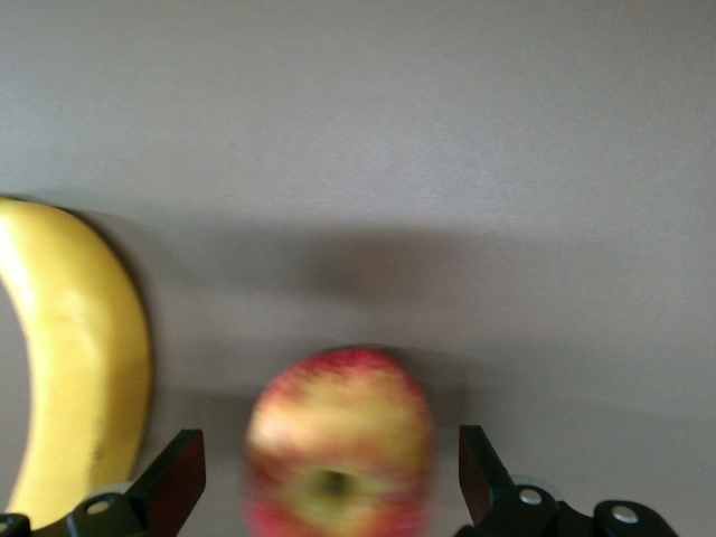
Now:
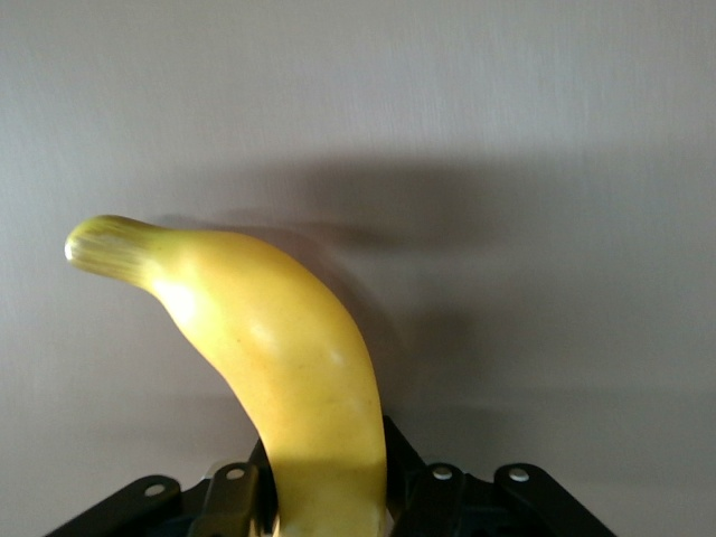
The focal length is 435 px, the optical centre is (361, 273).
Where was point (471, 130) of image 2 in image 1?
[211, 207]
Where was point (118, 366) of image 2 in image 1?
out of view
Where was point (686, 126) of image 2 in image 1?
[340, 230]
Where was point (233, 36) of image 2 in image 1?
[64, 114]
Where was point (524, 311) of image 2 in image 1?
[236, 335]
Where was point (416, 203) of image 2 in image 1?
[171, 248]
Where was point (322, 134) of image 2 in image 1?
[115, 190]
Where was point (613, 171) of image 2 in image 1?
[297, 250]
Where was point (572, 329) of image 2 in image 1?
[266, 353]
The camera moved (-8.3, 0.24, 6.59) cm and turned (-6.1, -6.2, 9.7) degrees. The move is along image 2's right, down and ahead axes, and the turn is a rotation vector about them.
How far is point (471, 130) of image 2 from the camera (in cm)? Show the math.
Same point in image 1: (211, 207)
Lens distortion: small
Without the rotation = (211, 207) rotated by (6.1, 6.2, -9.7) degrees = (247, 184)
Disparity in x = 247 - 471 = -224 px
Pixels from centre = 247 - 361 = -114 px
Depth = (focal length × move right - pixels from centre × move ahead) / disparity = (435 × (-8.3) - (-114) × 6.59) / (-224) = (-3610.5 - (-751.26)) / (-224) = -2859.24 / (-224) = 12.8 cm
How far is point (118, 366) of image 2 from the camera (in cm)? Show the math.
Same point in image 1: out of view, so can't triangulate
Depth by eye ≈ 16.6 cm
